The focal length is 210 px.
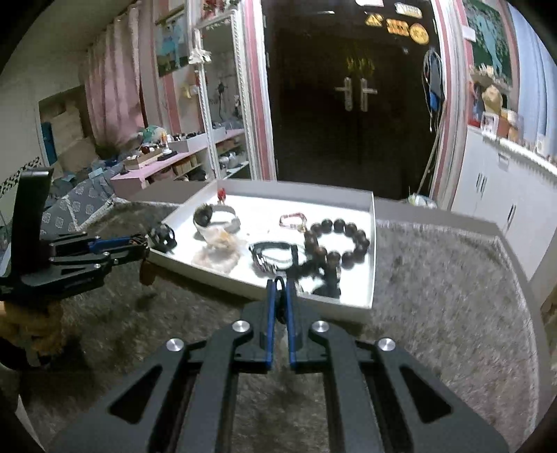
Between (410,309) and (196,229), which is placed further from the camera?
(196,229)

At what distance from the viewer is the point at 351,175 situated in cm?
173.5

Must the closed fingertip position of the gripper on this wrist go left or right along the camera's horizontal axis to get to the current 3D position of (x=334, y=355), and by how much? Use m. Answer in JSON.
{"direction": "right", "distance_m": 0.017}

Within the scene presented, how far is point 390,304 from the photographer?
20.9cm

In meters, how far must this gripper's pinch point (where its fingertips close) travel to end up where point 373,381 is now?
0.08

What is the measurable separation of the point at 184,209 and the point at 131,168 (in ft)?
4.48

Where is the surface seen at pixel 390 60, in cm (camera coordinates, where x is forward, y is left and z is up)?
(106.1, -83.2, 125.3)

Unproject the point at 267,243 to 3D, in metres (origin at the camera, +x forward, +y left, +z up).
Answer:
(0.301, 0.016, -0.020)

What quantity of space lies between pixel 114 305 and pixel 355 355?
0.31 metres

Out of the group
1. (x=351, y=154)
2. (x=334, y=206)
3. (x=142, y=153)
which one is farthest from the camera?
(x=351, y=154)

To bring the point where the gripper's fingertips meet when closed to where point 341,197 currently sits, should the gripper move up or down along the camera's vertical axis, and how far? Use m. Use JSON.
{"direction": "up", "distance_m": 0.094}

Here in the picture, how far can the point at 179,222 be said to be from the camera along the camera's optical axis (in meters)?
0.36

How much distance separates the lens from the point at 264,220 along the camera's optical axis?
36.3 centimetres

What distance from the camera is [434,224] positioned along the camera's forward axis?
32.2 centimetres

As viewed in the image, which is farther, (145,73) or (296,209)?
(145,73)

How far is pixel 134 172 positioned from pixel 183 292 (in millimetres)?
1392

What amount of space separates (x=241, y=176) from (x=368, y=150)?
135.3 centimetres

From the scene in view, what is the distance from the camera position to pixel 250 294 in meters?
0.22

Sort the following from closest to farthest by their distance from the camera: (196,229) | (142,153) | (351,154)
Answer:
(196,229) → (142,153) → (351,154)

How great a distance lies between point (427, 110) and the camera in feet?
3.81

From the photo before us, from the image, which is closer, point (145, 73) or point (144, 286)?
point (144, 286)

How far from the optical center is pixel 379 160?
1.56m

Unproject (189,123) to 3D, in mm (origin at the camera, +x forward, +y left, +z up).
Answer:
(1613, 791, 932)

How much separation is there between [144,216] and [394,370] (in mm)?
506

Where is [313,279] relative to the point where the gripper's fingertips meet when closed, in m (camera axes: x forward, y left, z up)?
(0.122, -0.040, -0.024)

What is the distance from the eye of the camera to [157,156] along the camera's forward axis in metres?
1.37

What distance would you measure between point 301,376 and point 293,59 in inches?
74.45
